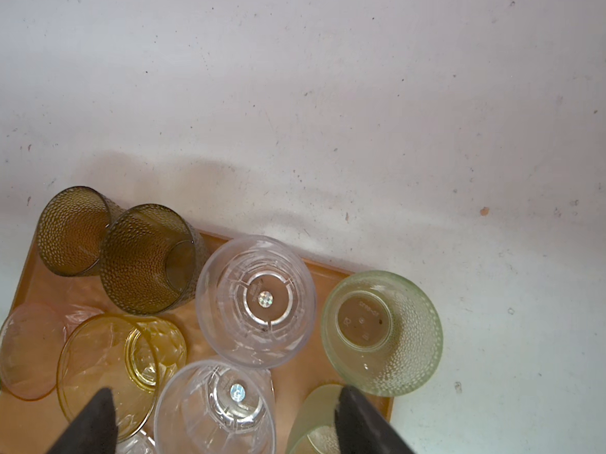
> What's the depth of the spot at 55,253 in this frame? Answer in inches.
10.3 inches
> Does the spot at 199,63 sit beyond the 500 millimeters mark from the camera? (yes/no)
No
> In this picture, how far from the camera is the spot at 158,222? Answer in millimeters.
263 millimeters
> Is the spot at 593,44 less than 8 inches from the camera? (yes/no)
No
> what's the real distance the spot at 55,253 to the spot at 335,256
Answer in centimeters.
25.0 centimeters
